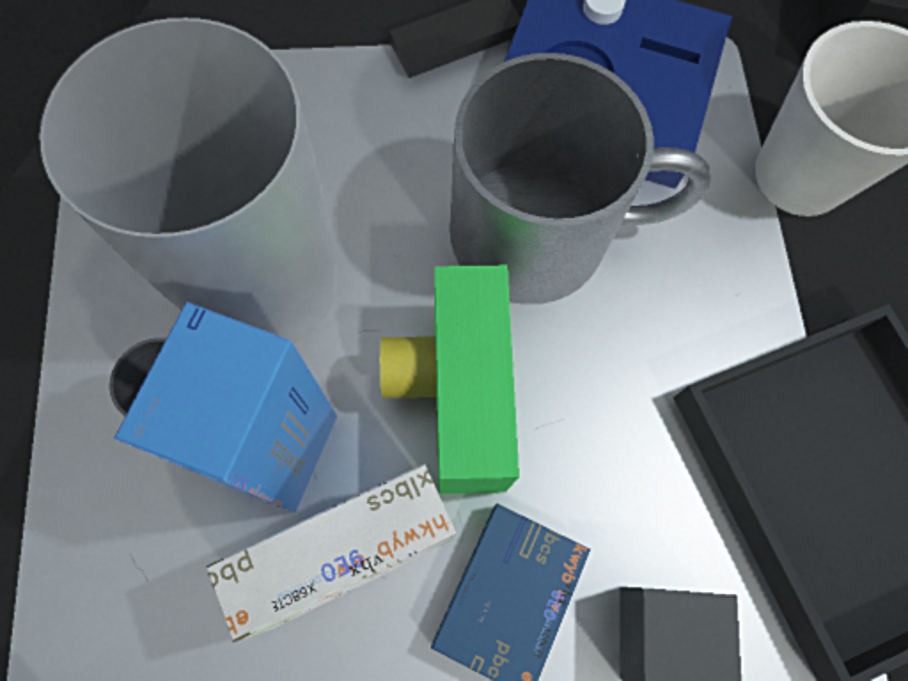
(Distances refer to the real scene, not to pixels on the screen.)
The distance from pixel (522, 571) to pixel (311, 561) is 4 in.
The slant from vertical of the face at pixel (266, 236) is 0°.
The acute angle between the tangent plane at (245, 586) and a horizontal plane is 0°.
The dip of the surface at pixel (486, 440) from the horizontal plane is 0°.
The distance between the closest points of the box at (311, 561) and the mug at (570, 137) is 4 in.
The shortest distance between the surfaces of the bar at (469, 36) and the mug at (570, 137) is 3 in.
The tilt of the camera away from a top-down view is 18°.
